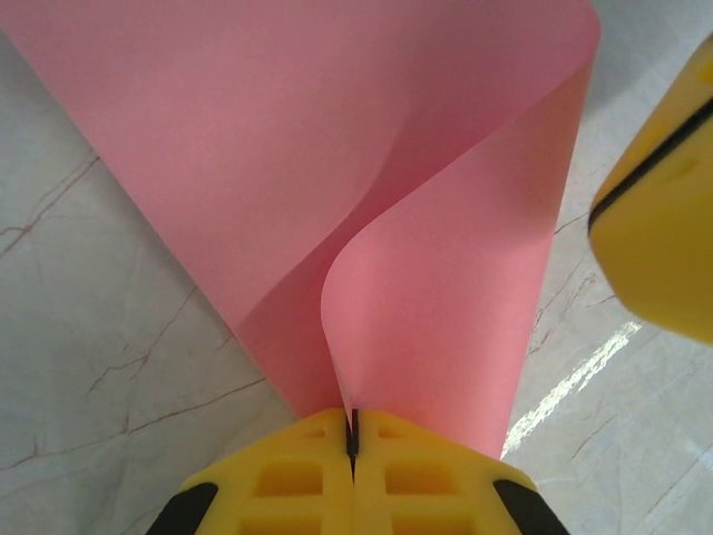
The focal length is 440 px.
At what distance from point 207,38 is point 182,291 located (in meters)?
0.045

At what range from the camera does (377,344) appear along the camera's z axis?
9.5 centimetres

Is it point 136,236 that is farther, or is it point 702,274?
point 136,236

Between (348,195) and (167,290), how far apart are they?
39 millimetres

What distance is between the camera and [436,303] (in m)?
0.098

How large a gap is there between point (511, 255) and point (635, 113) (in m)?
0.051

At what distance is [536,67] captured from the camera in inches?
3.85

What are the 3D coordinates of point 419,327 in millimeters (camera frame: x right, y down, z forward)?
(15, 13, 98)

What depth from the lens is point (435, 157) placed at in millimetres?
93

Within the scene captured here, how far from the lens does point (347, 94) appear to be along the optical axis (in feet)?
0.278

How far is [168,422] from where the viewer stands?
0.272 feet

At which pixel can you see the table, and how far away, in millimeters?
(100, 334), 77 millimeters

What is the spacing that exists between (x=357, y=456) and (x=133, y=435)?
0.142 feet

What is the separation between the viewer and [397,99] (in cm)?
8.8

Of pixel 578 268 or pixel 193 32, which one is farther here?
pixel 578 268

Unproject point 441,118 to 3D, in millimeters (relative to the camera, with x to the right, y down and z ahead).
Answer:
(19, -32, 92)

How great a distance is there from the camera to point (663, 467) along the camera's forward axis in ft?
0.428
